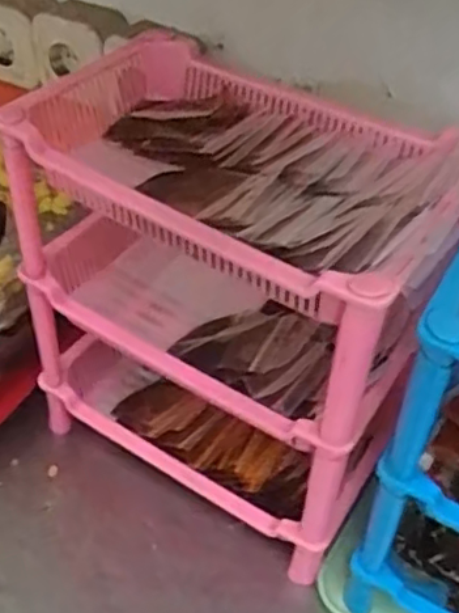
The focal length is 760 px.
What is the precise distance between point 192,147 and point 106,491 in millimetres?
337

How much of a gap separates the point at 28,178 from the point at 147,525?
328 millimetres

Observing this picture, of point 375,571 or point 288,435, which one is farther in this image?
point 375,571

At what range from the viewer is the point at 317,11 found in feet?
2.052

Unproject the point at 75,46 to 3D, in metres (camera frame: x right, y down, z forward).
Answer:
(-0.150, -0.251, 0.738)

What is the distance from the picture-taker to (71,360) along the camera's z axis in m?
0.740

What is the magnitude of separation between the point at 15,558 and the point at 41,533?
3.0 centimetres

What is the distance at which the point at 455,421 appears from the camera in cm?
57.5

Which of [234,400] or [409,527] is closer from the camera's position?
[234,400]

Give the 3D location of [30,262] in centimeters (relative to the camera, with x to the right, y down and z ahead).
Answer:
(-15.9, -3.5, 60.8)

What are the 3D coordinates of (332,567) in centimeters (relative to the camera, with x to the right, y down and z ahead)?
(8.7, 22.1, 64.5)

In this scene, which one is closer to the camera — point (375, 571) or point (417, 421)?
point (417, 421)

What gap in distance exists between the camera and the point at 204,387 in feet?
1.839

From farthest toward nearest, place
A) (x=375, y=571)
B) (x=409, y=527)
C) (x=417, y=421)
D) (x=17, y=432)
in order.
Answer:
(x=17, y=432)
(x=409, y=527)
(x=375, y=571)
(x=417, y=421)

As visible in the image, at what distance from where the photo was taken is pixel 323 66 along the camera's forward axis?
65.7 cm

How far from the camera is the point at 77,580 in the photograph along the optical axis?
64.9 centimetres

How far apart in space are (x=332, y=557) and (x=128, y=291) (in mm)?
291

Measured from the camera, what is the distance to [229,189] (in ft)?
1.713

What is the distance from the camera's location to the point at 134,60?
63.0 cm

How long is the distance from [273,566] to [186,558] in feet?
0.252

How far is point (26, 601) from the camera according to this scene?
0.635 m

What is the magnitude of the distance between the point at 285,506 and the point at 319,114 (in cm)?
31.7

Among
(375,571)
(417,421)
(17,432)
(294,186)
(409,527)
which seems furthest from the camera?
(17,432)
